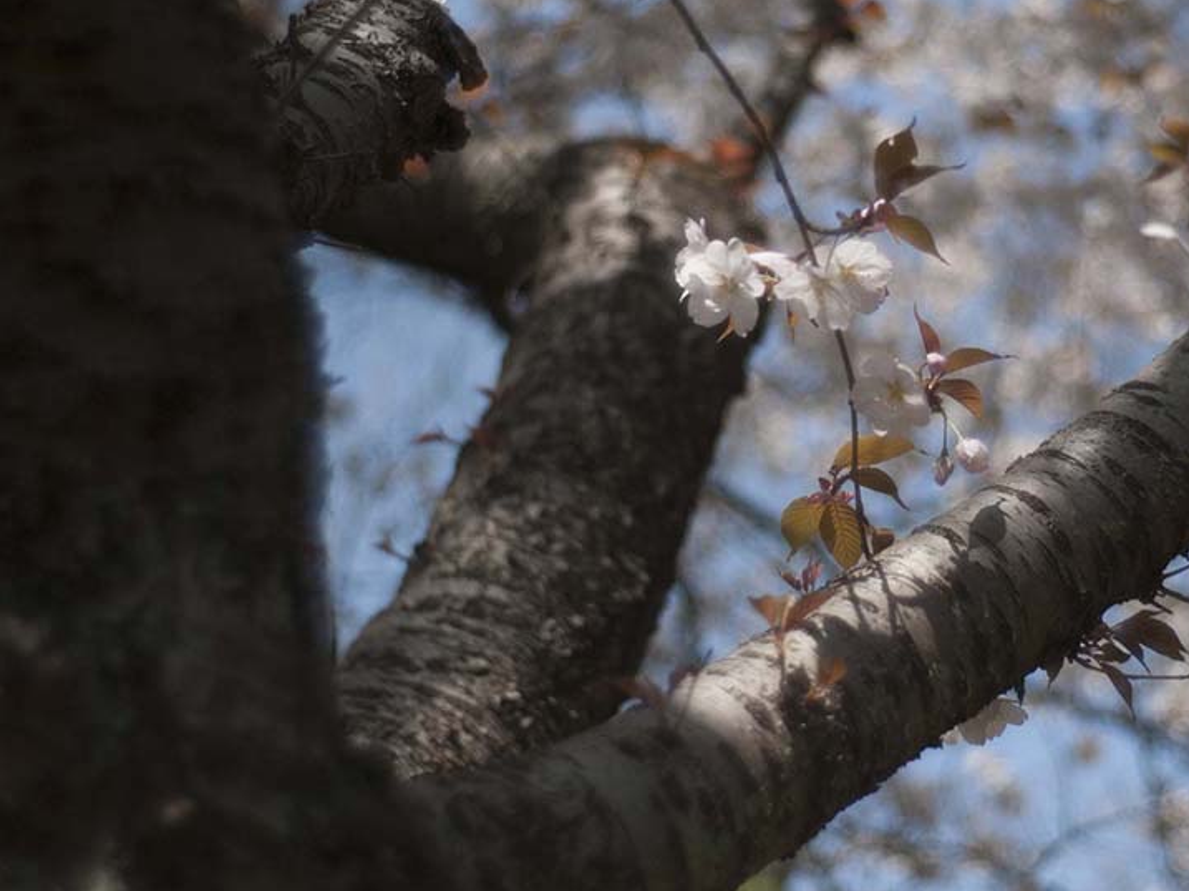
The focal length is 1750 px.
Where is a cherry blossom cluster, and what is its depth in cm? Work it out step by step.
Position in the image: (780, 279)
Edges: (675, 277), (889, 284)
Size in pixels = √((889 − 675)² + (284 − 277)²) = 214 px
Real size ≈ 7.7 cm
Distance = focal length × real size / size in pixels = 1750 × 7.7 / 214 = 63.0 cm
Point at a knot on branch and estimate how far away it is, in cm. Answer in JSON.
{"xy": [365, 83], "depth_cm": 66.8}
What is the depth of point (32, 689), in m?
0.414
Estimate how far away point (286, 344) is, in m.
0.464
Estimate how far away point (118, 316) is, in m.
0.449
